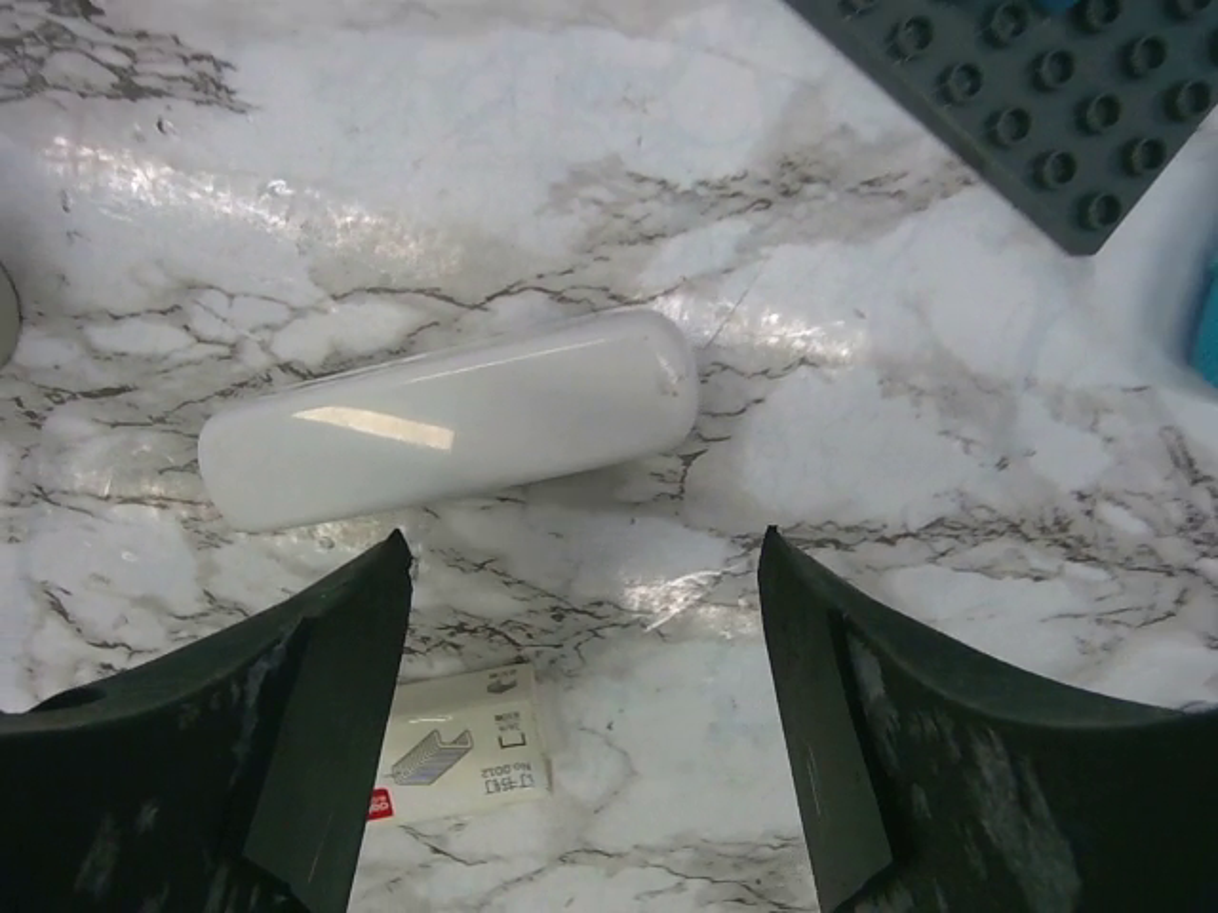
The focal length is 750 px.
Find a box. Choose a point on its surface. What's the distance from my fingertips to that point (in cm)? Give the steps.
Where the fingertips would meet: at (583, 559), depth ≈ 14.9 cm
Box: at (469, 752), depth ≈ 19.3 cm
Ahead = object depth − fingertip depth = 19.3 − 14.9 = 4.4 cm
Right of the fingertips ≈ -3.1 cm
Down from the fingertips ≈ 5.6 cm
Distance = √(ahead² + right² + down²) = √(4.4² + (-3.1)² + 5.6²) = 7.8 cm
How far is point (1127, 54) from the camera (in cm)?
17.6
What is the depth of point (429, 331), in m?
0.186
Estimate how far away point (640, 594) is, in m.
0.205
